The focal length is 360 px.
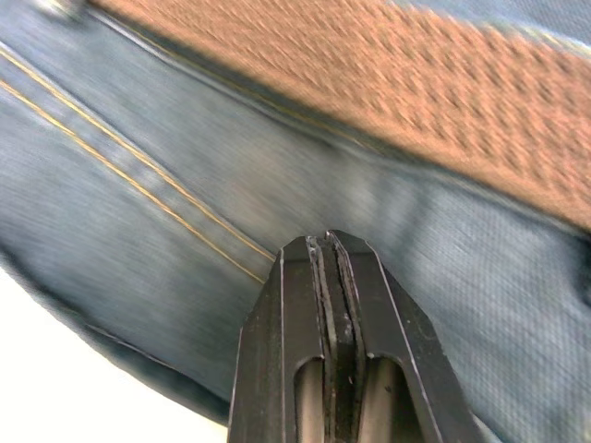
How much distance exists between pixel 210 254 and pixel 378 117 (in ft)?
0.192

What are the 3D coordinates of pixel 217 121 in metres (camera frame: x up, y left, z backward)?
(0.030, 0.022, -0.109)

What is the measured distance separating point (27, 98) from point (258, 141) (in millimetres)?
78

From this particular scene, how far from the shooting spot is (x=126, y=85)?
0.378ft

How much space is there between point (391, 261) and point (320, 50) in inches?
2.42

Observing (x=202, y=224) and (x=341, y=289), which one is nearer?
(x=341, y=289)

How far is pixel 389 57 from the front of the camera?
9.5 cm

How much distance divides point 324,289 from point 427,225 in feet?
0.126

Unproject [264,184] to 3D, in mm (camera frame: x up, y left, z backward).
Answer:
(10, 8, -103)

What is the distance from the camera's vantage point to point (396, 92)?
0.093m

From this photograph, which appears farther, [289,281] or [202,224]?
[202,224]

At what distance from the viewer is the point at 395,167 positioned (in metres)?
0.096

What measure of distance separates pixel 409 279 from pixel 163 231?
0.068 meters

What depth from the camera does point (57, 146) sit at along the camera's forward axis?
110mm

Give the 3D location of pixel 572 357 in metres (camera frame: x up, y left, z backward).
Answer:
(-0.031, -0.062, -0.076)

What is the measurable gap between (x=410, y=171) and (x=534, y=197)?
3.0 centimetres

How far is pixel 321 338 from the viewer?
59 millimetres

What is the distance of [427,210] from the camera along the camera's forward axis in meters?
0.092

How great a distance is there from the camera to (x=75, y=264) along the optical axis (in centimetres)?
9.9

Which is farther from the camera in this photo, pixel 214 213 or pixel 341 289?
pixel 214 213

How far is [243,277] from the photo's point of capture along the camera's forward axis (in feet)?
0.324
